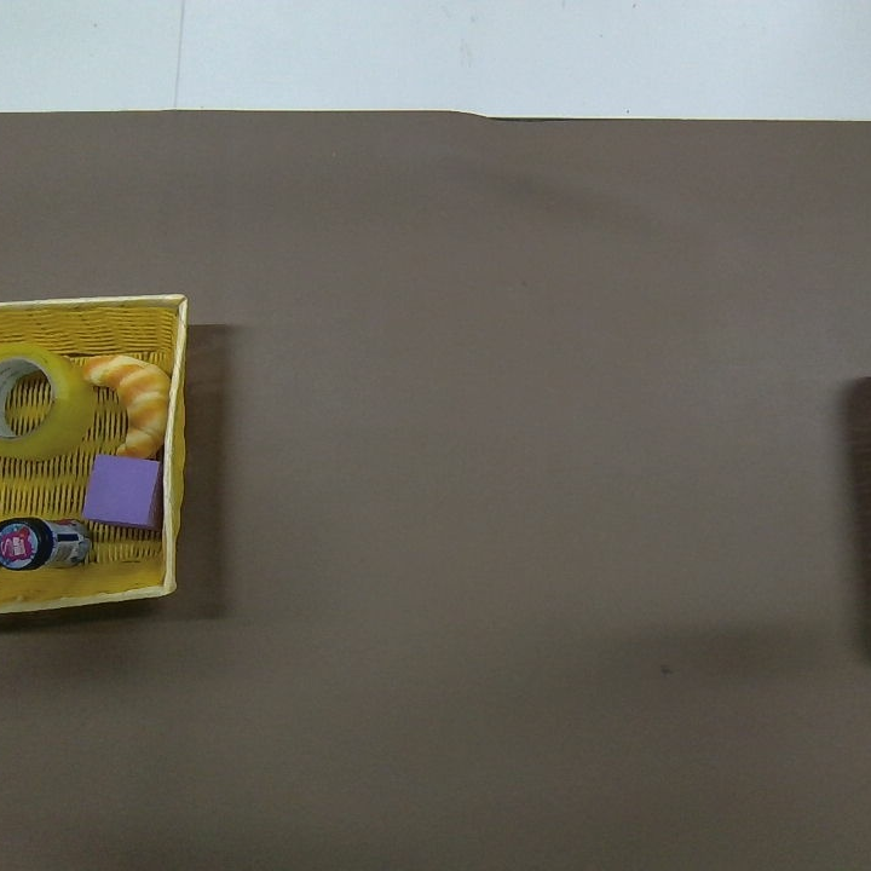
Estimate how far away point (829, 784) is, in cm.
83.8
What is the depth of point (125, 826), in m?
0.810
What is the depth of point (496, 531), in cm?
86.3
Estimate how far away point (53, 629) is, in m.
0.841
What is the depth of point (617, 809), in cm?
82.7
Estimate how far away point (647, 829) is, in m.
0.824
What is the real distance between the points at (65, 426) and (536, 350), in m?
0.484
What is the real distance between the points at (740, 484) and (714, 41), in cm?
51.1
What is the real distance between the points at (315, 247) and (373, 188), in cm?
9.4
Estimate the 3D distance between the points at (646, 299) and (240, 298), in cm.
44.0
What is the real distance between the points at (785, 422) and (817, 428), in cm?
3.4
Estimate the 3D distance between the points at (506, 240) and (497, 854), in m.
0.639
